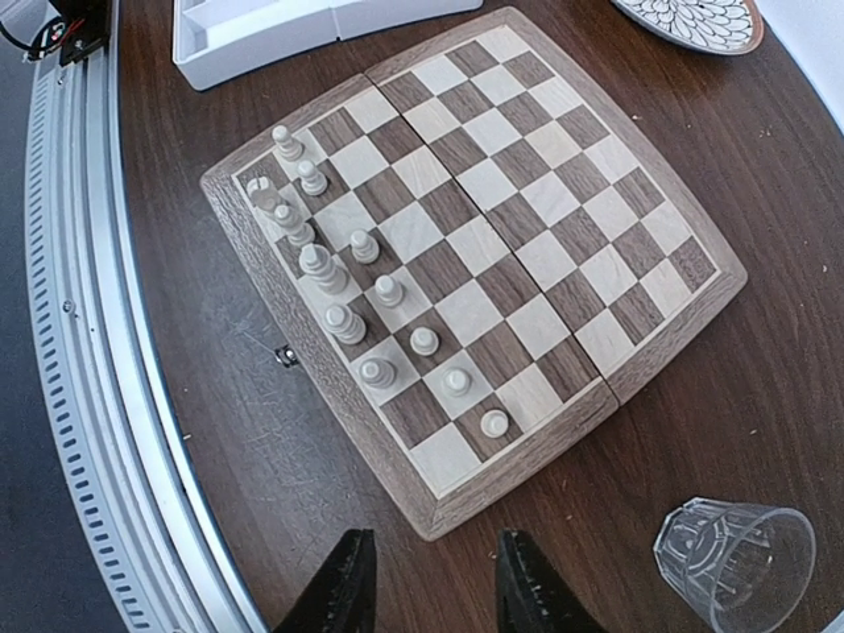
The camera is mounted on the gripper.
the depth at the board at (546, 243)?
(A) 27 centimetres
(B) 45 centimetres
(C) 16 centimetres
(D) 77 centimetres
A
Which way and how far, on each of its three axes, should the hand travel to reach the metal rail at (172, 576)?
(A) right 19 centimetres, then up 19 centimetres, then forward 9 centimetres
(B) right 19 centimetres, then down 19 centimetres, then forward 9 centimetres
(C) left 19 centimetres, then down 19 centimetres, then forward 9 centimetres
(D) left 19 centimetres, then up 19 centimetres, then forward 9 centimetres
C
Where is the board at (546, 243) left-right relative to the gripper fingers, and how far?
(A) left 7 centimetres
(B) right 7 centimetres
B
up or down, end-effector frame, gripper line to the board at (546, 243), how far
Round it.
up 2 centimetres
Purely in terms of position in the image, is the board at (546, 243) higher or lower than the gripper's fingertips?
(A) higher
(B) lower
A
